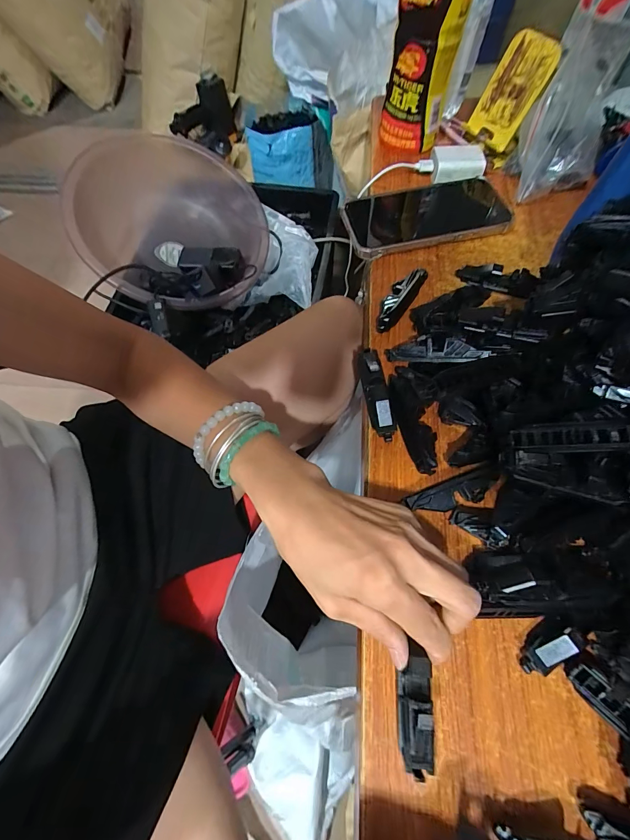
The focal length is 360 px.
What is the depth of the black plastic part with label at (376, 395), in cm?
28.6
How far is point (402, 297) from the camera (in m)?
0.316
